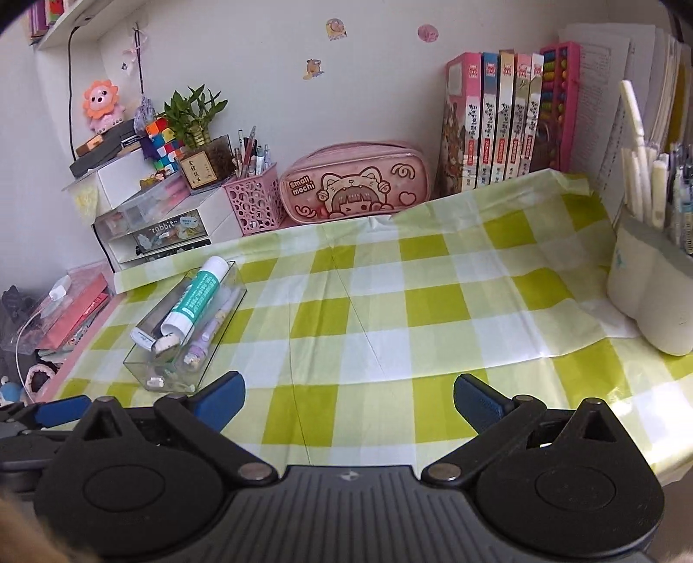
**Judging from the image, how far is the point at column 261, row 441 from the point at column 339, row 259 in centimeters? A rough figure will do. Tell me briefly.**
About 24 cm.

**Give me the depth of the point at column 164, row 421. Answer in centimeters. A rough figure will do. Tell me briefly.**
Somewhere near 7 cm.

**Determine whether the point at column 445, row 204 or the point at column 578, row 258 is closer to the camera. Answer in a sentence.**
I'd say the point at column 578, row 258.

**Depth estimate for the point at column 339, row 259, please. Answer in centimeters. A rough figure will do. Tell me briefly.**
Depth: 39 cm.

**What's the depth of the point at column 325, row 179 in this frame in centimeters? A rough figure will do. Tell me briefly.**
44 cm, roughly.

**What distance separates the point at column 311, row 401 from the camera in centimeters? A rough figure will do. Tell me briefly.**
24 cm, roughly.

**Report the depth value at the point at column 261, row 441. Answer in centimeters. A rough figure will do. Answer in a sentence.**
I'd estimate 22 cm.

